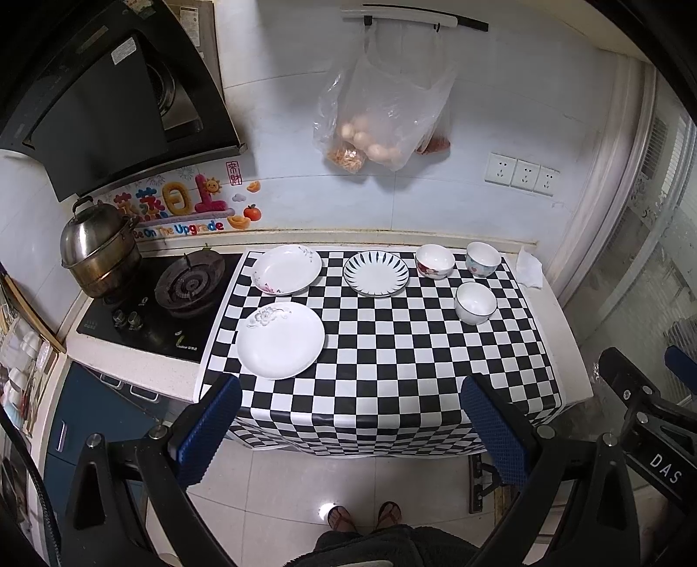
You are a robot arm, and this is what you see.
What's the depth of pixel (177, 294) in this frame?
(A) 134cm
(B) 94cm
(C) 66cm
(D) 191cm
C
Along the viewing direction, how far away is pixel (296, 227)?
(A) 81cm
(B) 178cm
A
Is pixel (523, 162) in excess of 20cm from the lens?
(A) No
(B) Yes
B
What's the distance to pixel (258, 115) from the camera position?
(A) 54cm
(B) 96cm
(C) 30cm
A
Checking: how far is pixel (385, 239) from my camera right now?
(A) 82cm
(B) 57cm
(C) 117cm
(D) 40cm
A
